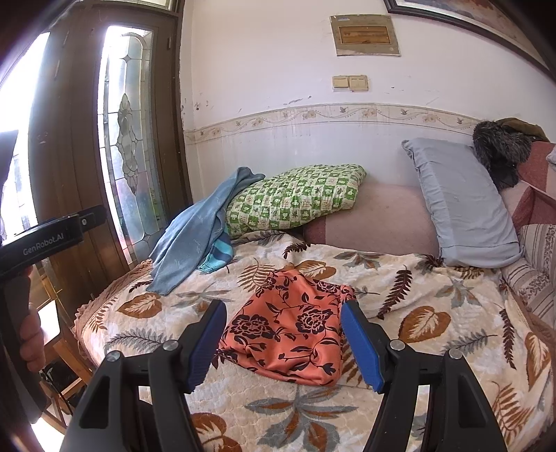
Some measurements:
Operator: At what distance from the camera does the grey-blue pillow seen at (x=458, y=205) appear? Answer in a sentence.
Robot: The camera is 52.3cm from the grey-blue pillow seen at (x=458, y=205).
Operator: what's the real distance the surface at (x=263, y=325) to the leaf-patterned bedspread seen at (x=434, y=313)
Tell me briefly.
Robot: 42.3cm or so.
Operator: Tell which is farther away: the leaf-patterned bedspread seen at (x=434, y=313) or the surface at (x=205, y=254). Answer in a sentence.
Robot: The surface at (x=205, y=254), it's more distant.
